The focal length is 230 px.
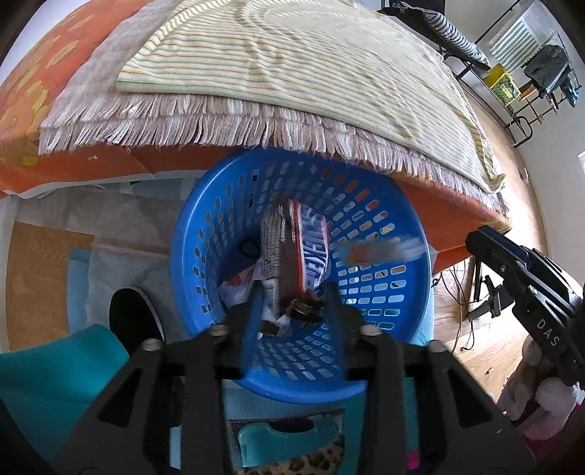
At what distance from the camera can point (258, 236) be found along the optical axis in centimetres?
40.9

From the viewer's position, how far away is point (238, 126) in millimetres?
133

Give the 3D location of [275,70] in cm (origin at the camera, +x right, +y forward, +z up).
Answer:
(-1.4, 15.2, 13.2)

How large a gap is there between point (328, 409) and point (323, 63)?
58.4 cm

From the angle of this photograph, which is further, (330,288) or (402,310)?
(402,310)

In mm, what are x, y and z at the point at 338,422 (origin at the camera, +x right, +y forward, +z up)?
(99, 349, -416)

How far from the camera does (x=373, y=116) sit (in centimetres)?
17.1

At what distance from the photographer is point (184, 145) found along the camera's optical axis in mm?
126

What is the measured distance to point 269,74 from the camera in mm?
148

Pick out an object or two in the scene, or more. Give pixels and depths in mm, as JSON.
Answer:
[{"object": "blue basket", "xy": [410, 227], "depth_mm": 235}]

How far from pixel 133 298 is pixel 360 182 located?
1.335ft

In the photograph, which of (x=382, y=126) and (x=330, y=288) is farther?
(x=382, y=126)

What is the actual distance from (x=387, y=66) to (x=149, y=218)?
47.6cm

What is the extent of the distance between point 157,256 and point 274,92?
0.367 metres

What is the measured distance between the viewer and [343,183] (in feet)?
0.882

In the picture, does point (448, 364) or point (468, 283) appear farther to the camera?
point (468, 283)

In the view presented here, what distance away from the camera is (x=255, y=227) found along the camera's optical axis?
38.9cm

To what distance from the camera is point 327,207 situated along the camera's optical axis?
1.079 feet
